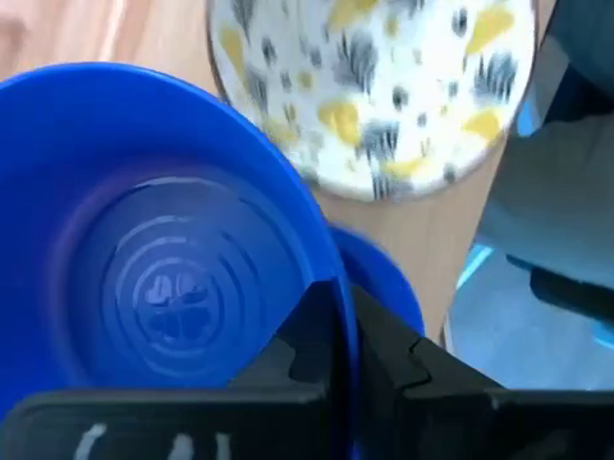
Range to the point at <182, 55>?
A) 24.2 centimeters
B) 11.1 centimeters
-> A)
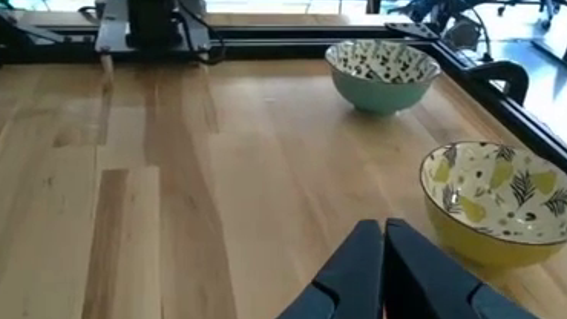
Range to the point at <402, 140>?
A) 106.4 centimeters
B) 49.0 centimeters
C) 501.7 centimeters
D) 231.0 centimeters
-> B)
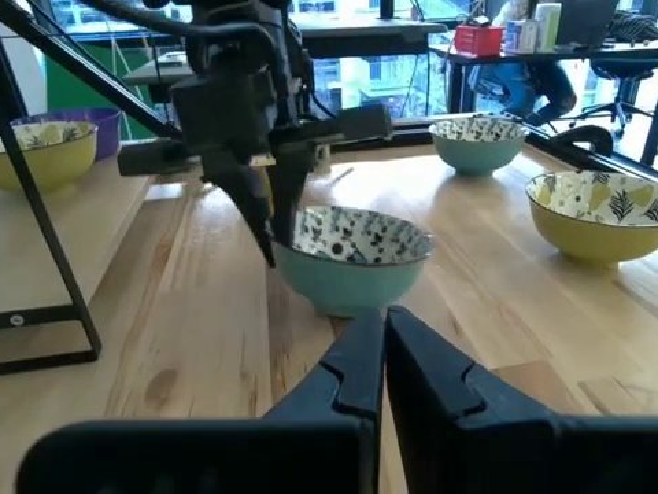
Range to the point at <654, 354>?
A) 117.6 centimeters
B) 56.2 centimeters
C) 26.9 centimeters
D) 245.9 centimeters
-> C)
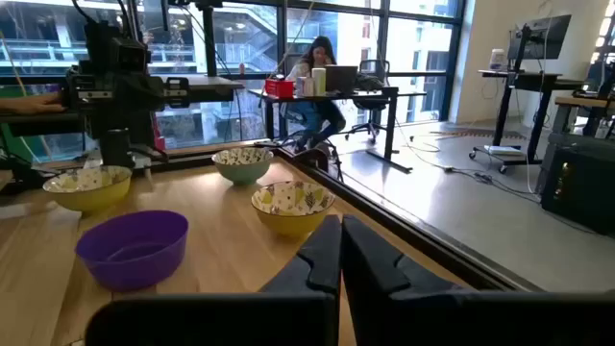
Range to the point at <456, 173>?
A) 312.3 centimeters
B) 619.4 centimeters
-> A)
